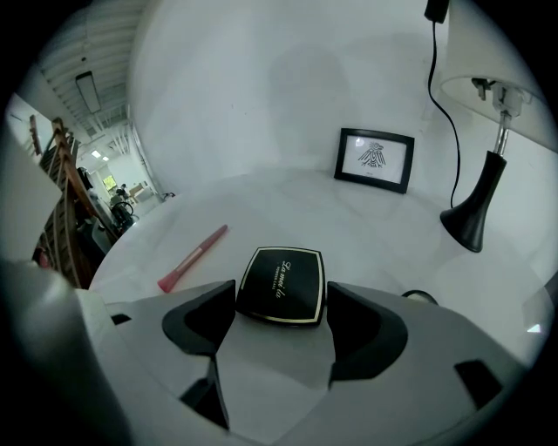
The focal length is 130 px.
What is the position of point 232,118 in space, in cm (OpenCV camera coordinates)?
(-15.7, -34.4, 37.3)

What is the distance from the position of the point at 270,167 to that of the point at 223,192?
0.185 m

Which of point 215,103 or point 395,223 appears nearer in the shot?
point 395,223

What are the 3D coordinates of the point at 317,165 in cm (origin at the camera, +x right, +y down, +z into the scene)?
(10.2, -14.1, 31.9)

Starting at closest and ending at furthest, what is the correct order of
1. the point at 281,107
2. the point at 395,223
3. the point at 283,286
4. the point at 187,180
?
the point at 283,286 < the point at 395,223 < the point at 281,107 < the point at 187,180

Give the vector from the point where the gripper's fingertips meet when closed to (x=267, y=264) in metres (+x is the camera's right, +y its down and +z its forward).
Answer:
(-0.003, -0.012, 0.010)

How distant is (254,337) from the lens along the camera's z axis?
0.082 m

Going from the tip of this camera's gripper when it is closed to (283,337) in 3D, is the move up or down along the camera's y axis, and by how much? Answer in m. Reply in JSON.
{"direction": "down", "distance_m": 0.037}

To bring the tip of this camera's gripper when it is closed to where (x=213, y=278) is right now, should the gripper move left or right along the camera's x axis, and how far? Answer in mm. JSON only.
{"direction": "left", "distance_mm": 63}

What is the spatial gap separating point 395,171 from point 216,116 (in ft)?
1.920

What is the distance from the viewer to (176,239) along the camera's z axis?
0.602 feet

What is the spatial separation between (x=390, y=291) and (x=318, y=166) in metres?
0.307

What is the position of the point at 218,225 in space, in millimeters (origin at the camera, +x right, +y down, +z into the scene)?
(-96, 9, 200)

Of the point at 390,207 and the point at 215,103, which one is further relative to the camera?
the point at 215,103

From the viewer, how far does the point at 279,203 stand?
225mm

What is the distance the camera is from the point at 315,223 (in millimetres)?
175

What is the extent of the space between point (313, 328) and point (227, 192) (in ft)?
0.967

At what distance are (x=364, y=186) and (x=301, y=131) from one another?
202mm

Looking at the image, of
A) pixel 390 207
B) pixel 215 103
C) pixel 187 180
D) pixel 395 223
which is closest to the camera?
pixel 395 223

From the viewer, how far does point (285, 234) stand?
0.166 meters

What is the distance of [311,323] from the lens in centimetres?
9.0

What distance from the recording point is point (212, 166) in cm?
59.8

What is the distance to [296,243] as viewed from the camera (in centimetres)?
15.3

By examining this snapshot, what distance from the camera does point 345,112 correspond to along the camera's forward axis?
0.213m

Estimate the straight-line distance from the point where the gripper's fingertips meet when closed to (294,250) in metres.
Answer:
0.037

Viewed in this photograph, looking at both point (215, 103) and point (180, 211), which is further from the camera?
point (215, 103)

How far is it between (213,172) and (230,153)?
0.211 metres
